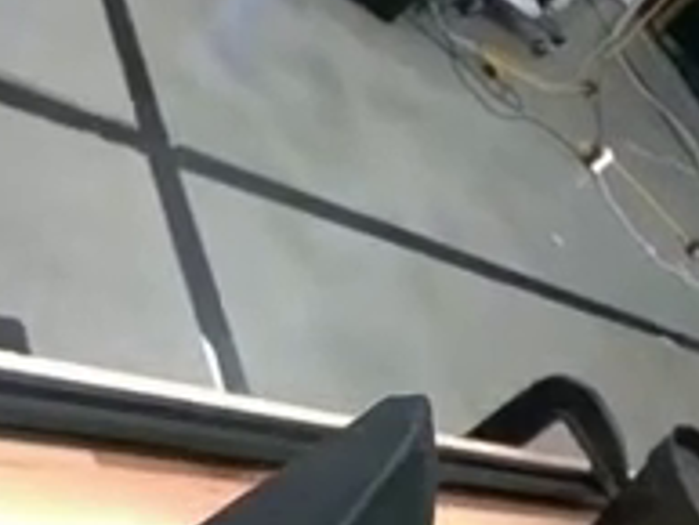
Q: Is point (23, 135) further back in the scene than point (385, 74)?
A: nope
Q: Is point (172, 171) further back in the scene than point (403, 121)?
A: nope
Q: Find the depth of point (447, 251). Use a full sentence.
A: Point (447, 251) lies at roughly 2.99 m from the camera.
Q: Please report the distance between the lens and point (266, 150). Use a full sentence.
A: Point (266, 150) is at a depth of 2.69 m.
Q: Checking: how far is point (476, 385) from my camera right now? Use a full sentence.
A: Looking through the camera, point (476, 385) is about 2.64 m away.
